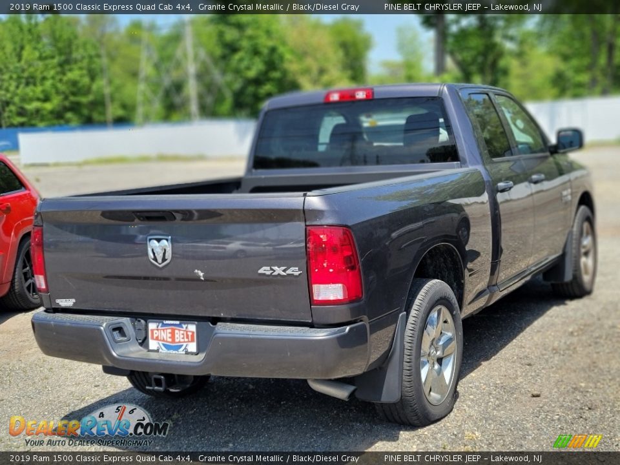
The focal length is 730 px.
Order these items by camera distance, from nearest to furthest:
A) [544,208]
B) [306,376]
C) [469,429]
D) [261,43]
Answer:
[306,376] < [469,429] < [544,208] < [261,43]

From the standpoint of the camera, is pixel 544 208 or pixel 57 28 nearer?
pixel 544 208

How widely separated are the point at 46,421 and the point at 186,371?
4.43 feet

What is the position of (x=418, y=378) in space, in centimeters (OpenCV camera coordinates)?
(58, 78, 387)

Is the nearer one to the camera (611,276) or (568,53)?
(611,276)

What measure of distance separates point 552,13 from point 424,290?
5211cm

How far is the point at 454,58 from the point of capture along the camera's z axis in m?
44.8

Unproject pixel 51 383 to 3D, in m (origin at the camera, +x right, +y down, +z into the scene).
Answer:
(-1.76, 1.03, 4.95)

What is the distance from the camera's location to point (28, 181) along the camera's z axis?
5.86m

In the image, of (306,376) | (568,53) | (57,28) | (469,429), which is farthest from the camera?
(568,53)

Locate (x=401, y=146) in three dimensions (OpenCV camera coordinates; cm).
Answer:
(69, -65, 548)

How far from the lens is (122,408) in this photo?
15.0 ft

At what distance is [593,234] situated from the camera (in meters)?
7.45

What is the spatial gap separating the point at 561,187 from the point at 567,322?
1179 mm

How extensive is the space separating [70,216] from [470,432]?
8.15 ft

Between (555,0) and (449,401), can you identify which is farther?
(555,0)

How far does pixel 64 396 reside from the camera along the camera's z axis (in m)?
4.76

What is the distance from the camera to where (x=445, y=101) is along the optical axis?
5184 millimetres

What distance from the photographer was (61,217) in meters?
3.86

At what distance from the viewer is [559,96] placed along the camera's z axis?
62.3 m

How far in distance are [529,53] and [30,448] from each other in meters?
52.2

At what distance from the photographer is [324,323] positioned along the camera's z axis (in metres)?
3.37

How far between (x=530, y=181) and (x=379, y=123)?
1257 mm
